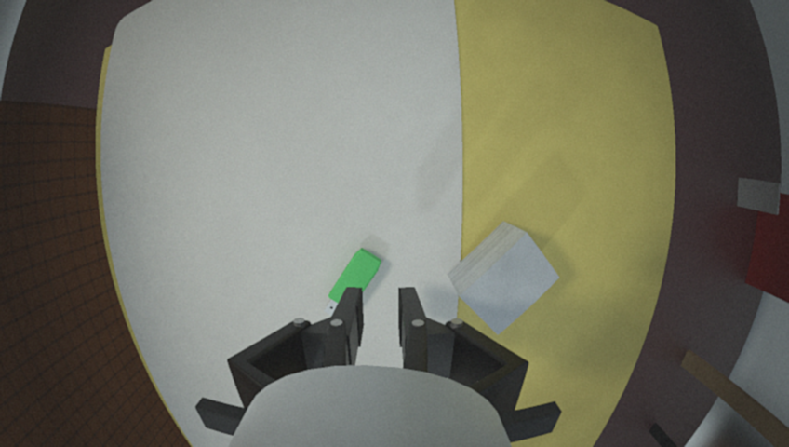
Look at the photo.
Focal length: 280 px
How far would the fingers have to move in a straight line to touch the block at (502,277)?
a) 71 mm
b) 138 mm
a)
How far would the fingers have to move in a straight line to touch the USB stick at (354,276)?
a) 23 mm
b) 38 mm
b)
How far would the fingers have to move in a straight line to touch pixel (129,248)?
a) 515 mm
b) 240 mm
b)
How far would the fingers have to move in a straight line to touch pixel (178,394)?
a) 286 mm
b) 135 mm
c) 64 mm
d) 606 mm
a)
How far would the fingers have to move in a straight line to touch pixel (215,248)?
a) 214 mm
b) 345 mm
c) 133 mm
c)
